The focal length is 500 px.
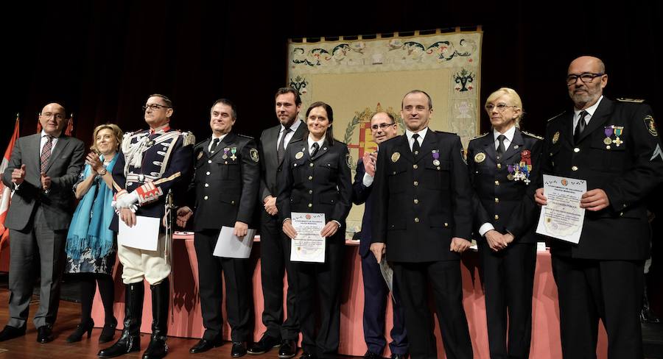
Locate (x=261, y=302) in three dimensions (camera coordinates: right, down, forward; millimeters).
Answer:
(-496, 879, 3539)

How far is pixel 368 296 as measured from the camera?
3.15m

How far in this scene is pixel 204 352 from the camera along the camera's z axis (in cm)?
328

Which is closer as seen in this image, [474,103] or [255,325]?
[255,325]

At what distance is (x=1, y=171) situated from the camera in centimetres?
459

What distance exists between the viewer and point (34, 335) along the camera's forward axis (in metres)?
3.61

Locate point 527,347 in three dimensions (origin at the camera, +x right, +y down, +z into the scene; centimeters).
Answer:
(103, 88, 261)

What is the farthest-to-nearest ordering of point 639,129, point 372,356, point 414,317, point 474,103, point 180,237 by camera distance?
point 474,103
point 180,237
point 372,356
point 414,317
point 639,129

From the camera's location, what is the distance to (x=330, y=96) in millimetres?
5703

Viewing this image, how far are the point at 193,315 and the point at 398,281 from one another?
1.77m

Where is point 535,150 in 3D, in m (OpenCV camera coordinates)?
(1.11, -0.16, 2.69)

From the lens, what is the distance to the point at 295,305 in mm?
3264

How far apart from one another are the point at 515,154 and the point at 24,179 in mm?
3361

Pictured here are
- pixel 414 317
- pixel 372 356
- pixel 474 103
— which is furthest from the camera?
pixel 474 103

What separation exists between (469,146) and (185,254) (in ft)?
7.27

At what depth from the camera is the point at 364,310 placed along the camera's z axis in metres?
3.20

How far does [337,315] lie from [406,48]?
3.36 metres

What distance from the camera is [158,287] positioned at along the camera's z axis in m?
3.16

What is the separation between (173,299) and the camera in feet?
12.2

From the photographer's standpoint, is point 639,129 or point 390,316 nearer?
point 639,129

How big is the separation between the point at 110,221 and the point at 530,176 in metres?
2.79

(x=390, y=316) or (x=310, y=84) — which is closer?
(x=390, y=316)

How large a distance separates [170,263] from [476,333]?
1.98 metres
